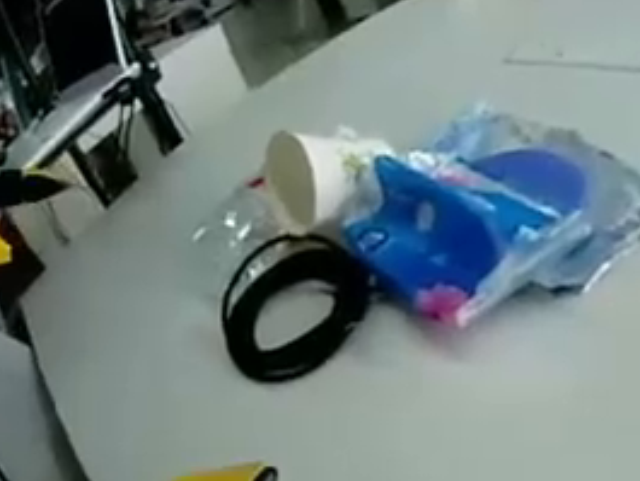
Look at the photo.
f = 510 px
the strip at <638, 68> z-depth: 16.1 inches.
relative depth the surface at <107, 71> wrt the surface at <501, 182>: 13.5 inches.
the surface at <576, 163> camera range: 12.5 inches.
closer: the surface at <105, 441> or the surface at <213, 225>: The surface at <105, 441>.
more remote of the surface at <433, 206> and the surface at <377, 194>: The surface at <377, 194>.
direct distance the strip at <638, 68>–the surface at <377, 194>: 12.0 inches.
